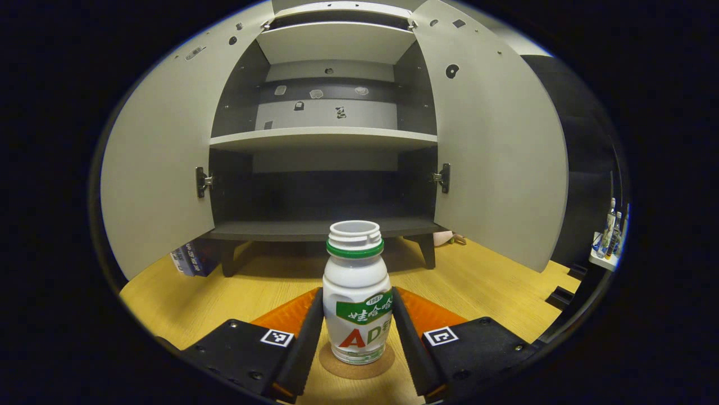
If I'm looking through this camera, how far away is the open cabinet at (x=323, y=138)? I'd say 12.7 in.
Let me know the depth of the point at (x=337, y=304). It's about 4.2 in away.
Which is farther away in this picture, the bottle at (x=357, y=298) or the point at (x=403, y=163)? The point at (x=403, y=163) lies farther out.
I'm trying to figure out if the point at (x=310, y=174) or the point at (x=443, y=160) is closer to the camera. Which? The point at (x=443, y=160).
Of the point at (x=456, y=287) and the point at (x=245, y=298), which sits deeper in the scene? Probably the point at (x=456, y=287).
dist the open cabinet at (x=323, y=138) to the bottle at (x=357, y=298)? approx 12.4 in
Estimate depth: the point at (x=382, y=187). Around 23.8 in.
